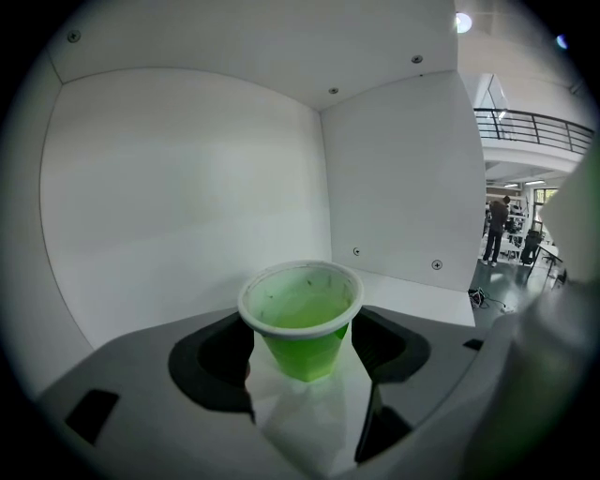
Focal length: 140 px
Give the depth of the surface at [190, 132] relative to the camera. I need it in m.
0.102 metres.
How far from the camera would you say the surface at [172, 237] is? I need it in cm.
10.8 centimetres.
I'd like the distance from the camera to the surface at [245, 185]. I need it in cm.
15.4 centimetres.
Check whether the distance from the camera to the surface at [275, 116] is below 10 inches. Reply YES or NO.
YES.
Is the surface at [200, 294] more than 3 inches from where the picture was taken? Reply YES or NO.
YES.
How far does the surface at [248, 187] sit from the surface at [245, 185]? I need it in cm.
0.5 centimetres.
